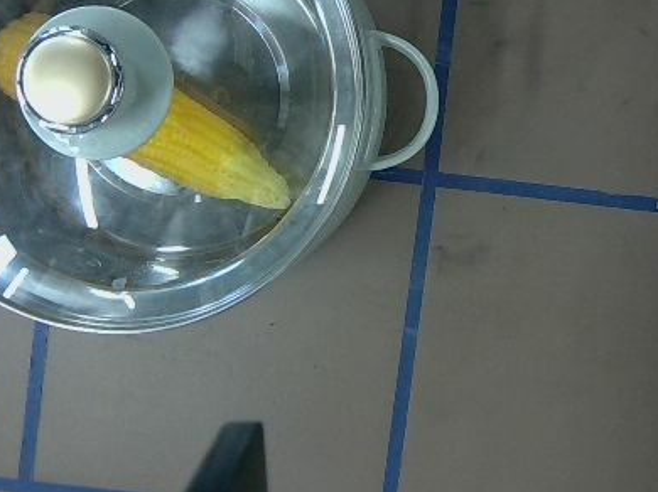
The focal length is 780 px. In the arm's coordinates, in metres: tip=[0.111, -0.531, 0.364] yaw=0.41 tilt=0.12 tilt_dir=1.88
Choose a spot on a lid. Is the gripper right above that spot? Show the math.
Lid: at (118, 17)
Spot straight below the gripper: (453, 245)
Offset right in the image ≈ -0.151 m
Offset up in the image ≈ 0.122 m
Image right, in the arm's axes = (cos(yaw), sin(yaw)) = (cos(0.41), sin(0.41)) = (0.917, 0.399)
Image up, in the arm's axes = (-sin(yaw), cos(yaw)) = (-0.399, 0.917)
Move = offset right * image right + offset up * image up = -0.151 * (0.917, 0.399) + 0.122 * (-0.399, 0.917) = (-0.187, 0.052) m
Target = tip + move = (0.111, -0.531) + (-0.187, 0.052) = (-0.076, -0.479) m
Distance to move = sqrt((-0.187)^2 + 0.052^2) = 0.194 m
Lined up (within 0.02 m)? 0.194 >= 0.02, so no
